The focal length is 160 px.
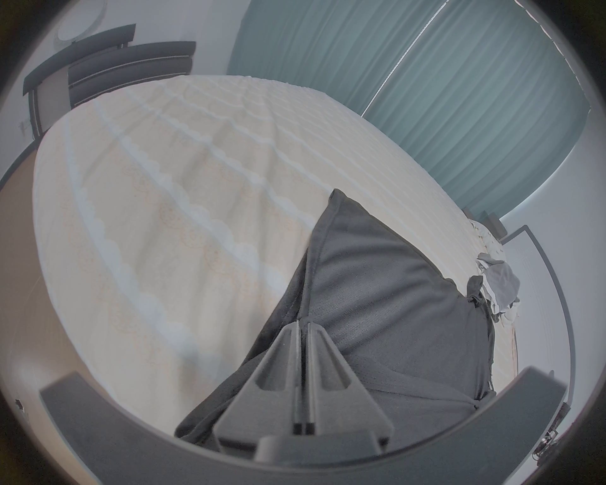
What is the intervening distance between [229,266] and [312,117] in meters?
0.471

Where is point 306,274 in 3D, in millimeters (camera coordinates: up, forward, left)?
(-26, 134, -4)

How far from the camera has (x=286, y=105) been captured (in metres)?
0.379

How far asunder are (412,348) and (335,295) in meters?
0.117

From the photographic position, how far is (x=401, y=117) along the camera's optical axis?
1015mm

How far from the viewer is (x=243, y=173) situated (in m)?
0.171

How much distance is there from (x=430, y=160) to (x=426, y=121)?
0.338m

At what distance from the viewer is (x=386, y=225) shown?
225 millimetres

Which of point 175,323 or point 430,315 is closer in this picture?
point 175,323

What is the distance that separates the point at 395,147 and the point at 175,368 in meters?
1.103

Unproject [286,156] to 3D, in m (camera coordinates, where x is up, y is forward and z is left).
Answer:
(0.127, 0.224, 0.024)

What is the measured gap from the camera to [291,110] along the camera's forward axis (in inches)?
14.39

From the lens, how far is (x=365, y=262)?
0.561 ft

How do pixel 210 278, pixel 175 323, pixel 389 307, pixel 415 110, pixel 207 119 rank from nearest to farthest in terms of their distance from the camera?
pixel 175 323 < pixel 210 278 < pixel 389 307 < pixel 207 119 < pixel 415 110

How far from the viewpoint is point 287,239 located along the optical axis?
152mm

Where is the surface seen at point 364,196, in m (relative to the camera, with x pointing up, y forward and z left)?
(0.077, 0.259, -0.104)

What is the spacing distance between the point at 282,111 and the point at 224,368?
1.558 feet

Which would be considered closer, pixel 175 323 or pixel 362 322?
pixel 175 323

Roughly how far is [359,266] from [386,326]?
6.6cm

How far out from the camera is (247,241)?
0.436ft

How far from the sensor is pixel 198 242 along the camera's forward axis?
11.4 centimetres

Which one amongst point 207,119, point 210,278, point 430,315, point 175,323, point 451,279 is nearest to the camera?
point 175,323

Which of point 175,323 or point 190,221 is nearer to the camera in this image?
point 175,323
